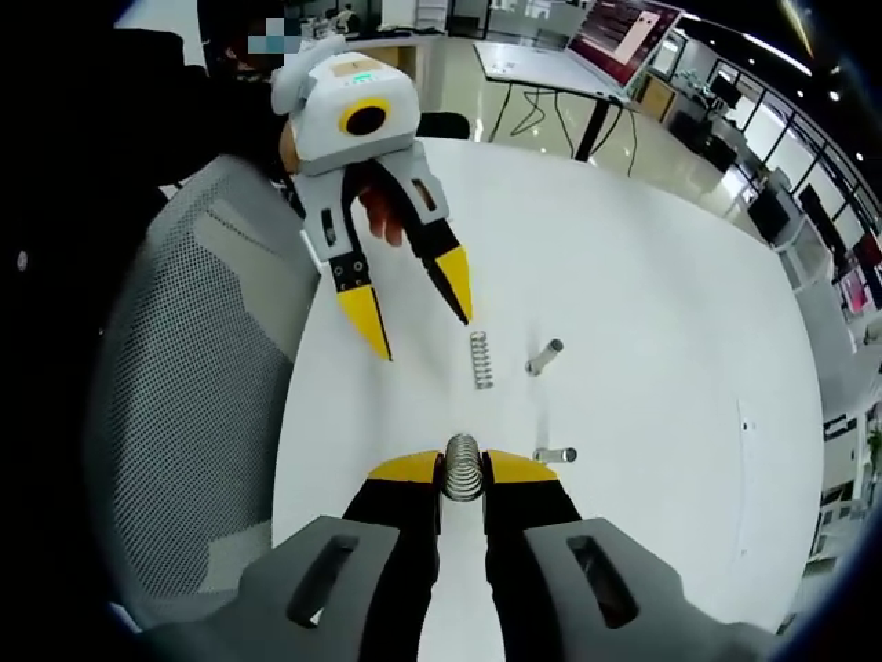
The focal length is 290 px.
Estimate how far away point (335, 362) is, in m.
0.253
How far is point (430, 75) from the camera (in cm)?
161.1
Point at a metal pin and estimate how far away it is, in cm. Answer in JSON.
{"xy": [538, 364], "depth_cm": 24.4}
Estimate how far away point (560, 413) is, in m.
0.248
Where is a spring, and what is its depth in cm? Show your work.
Position in the image: (483, 368)
Edges: (476, 331), (485, 388)
Size in pixels = √((485 − 476)² + (388 − 331)²) = 58 px
Physical size ≈ 5.3 cm
Depth = focal length × physical size / size in pixels = 290 × 5.3 / 58 = 26.5 cm
